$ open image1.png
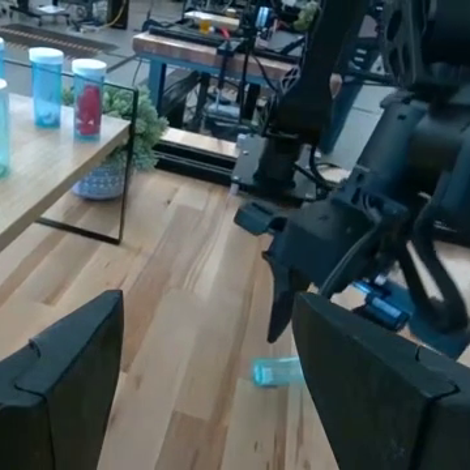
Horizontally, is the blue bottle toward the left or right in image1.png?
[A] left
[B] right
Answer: A
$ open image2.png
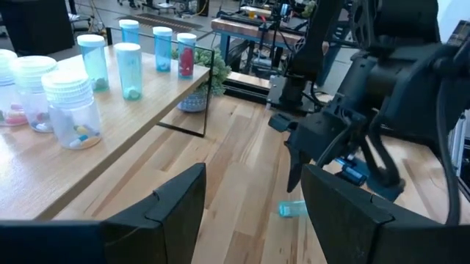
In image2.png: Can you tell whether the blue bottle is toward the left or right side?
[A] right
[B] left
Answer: B
